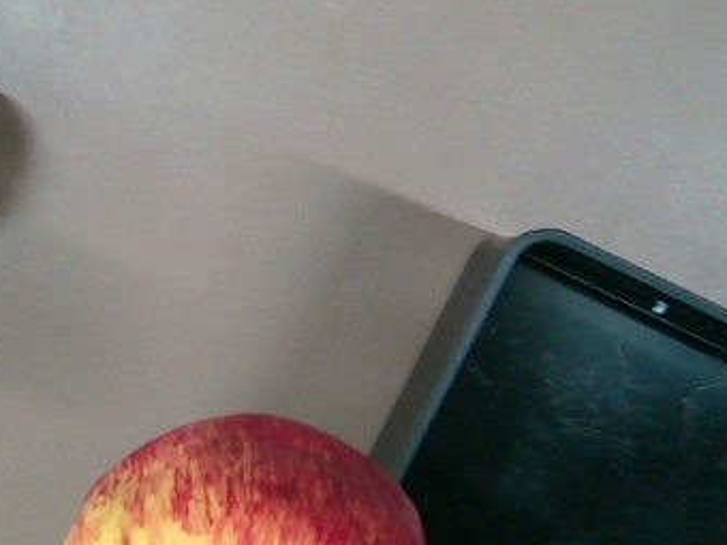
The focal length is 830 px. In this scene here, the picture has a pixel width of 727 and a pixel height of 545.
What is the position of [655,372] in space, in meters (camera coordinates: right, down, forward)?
(0.126, 0.044, 0.367)

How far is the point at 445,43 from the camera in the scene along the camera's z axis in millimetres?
350

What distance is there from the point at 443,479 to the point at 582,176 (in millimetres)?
145

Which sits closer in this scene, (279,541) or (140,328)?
(279,541)

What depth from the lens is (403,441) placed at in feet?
1.211

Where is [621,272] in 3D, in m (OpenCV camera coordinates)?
(0.106, 0.001, 0.354)

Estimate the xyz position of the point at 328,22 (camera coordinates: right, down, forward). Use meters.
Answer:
(-0.015, -0.102, 0.348)

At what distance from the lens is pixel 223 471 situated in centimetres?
13.0

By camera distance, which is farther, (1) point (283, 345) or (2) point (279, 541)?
(1) point (283, 345)

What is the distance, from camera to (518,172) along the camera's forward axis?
0.357 metres

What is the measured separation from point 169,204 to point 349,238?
0.259 feet

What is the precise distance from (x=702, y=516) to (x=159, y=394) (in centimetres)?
25.0

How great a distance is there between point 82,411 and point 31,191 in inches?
3.99

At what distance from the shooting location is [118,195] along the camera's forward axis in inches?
14.02

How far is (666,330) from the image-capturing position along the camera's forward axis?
0.365 meters

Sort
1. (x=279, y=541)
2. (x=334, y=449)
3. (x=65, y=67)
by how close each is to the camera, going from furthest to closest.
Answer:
(x=65, y=67) → (x=334, y=449) → (x=279, y=541)

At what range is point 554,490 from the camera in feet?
1.223

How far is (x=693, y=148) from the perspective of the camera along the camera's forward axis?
35.7 cm

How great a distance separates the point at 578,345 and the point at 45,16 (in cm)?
26.6

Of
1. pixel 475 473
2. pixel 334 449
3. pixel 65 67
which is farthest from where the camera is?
pixel 475 473

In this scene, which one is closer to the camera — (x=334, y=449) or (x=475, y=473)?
(x=334, y=449)

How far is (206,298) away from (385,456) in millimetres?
108

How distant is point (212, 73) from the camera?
1.149 ft
